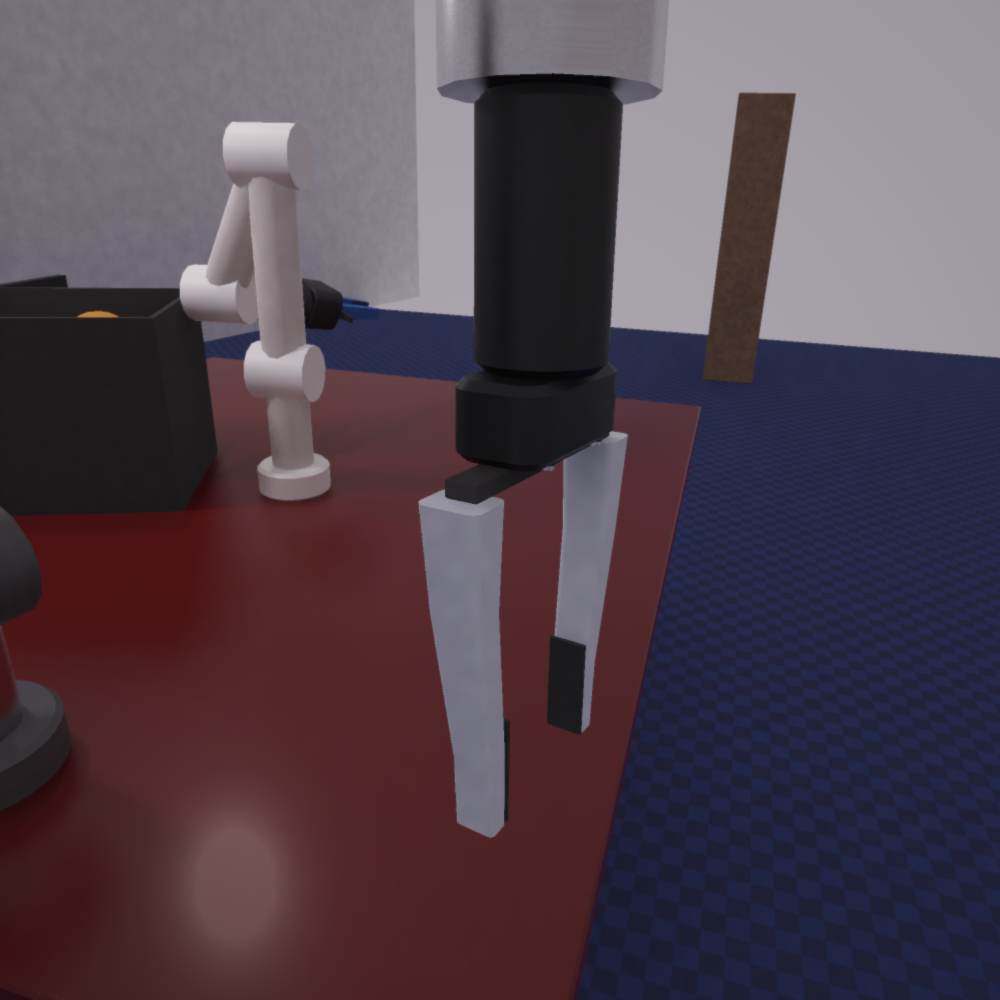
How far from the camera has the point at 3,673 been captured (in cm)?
50.1

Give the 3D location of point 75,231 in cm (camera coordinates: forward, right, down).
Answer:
(373.7, -199.4, -126.1)

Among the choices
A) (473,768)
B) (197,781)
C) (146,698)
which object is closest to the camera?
(473,768)

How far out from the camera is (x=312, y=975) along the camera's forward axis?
0.403 meters

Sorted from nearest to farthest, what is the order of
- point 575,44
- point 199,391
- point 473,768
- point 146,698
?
point 575,44 < point 473,768 < point 146,698 < point 199,391

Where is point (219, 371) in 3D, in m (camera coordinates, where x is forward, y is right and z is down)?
(1.487, -0.524, -0.240)

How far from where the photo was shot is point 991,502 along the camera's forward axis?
260.2 centimetres

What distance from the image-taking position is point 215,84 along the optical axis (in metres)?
4.183

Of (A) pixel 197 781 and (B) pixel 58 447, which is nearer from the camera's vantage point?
(A) pixel 197 781

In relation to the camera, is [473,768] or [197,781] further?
[197,781]

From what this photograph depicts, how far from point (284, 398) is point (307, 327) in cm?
17.6

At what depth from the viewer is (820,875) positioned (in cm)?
122.5

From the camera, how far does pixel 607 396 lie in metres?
0.260

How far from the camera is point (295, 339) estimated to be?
0.890 metres

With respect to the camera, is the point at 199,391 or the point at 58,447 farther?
the point at 199,391

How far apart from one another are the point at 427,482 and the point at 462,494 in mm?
790

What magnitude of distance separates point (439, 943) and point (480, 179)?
38.1 centimetres

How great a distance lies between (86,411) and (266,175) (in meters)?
0.316

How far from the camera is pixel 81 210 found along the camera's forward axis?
3.738 metres

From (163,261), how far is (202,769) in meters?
4.198

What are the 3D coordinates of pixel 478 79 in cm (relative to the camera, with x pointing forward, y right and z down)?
(20.5, -0.6, -10.8)

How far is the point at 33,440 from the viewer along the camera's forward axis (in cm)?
86.0

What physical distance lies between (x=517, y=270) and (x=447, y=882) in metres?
0.369
